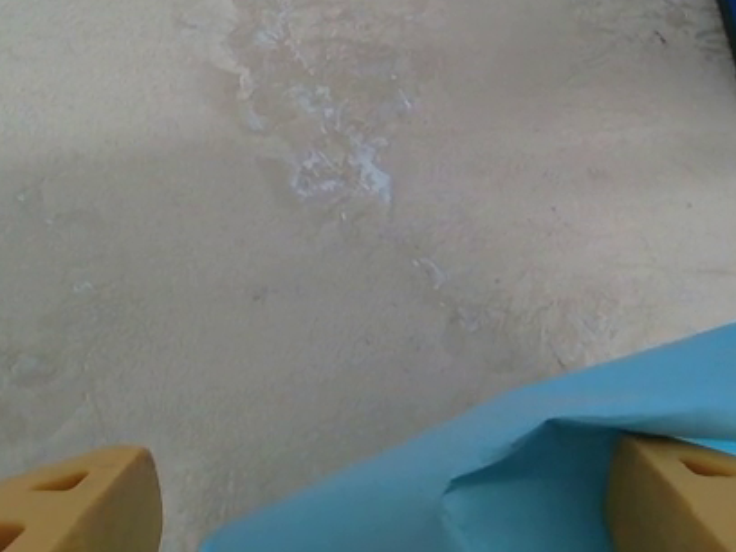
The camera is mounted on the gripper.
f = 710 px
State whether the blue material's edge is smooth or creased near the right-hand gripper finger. It is creased and bent inward there.
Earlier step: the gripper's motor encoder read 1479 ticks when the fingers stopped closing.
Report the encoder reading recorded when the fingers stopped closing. The encoder reading was 1479 ticks.
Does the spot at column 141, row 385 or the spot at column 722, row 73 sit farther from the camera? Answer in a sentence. The farther one is the spot at column 722, row 73.
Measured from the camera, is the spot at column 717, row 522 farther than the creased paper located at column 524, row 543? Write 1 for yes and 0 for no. 0
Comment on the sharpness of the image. The image is somewhat soft, with fine details slightly blurred.
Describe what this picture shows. A sheet of blue, paper-like material with a folded, dented edge is at the gripper's yellow-orange fingers, above a worn beige-grey surface with whitish scuffs.
